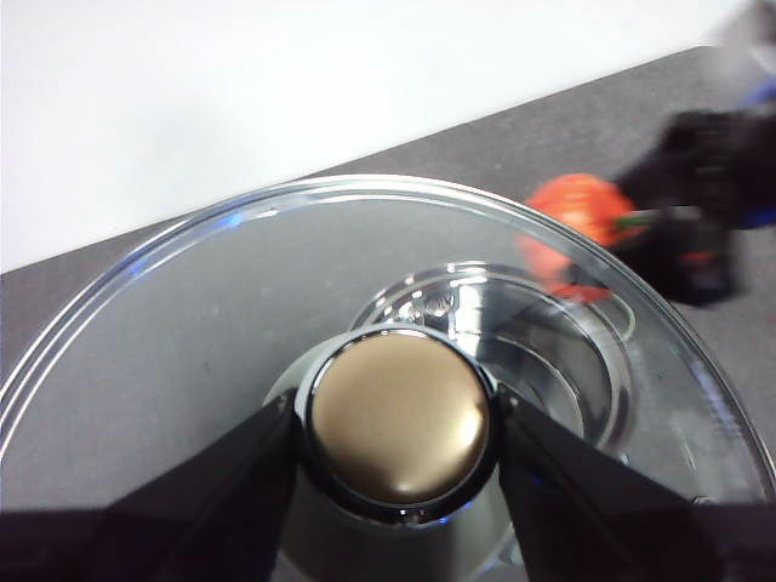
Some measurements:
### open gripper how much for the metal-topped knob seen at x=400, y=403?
Around 1.4 inches.

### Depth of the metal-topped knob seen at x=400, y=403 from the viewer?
Around 4.4 inches.

